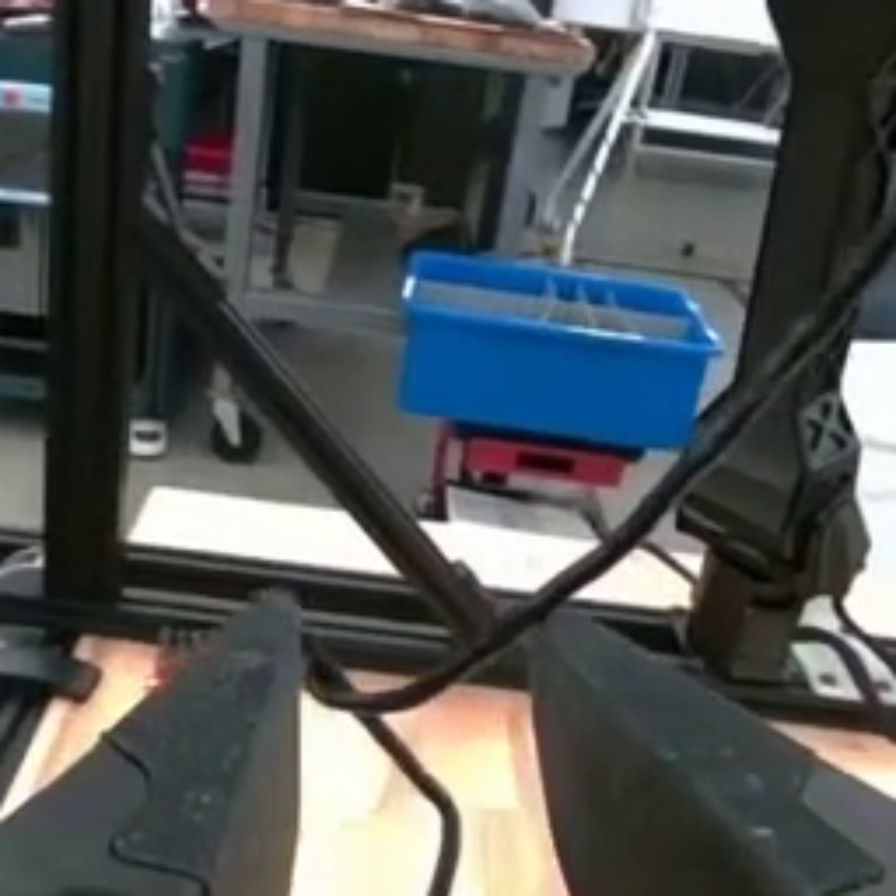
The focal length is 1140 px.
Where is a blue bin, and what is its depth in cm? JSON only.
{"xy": [565, 351], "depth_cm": 194.6}
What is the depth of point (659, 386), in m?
1.948
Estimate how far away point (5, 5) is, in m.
2.293
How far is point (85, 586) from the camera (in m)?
0.597
